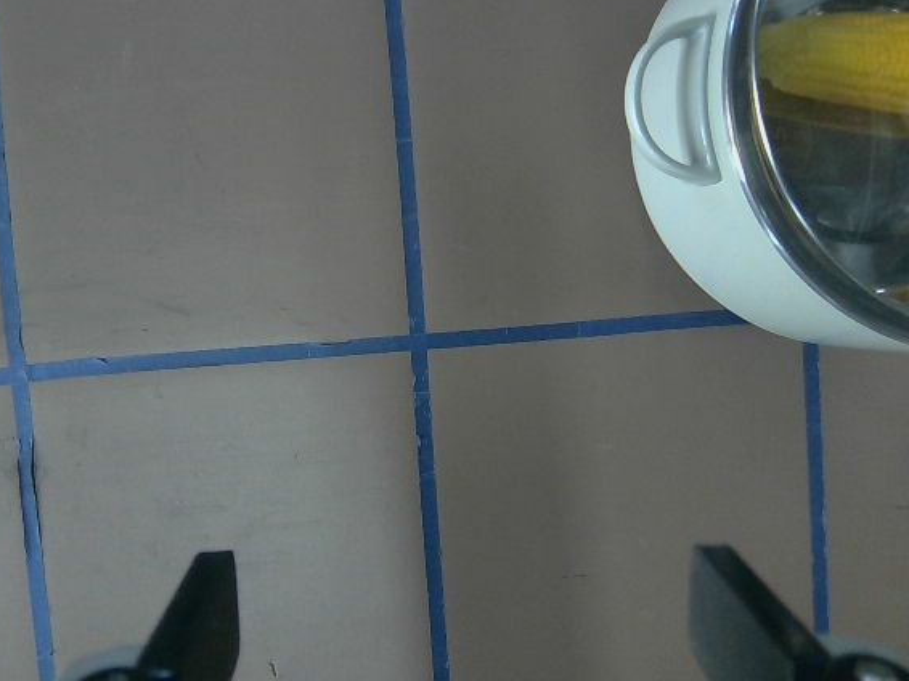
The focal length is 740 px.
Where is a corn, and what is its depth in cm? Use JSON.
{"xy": [847, 58], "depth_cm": 35.9}
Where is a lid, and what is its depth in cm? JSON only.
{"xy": [818, 45], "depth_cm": 36.1}
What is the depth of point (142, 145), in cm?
44.0
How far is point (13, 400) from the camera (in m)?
0.444
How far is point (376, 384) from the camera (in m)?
0.448
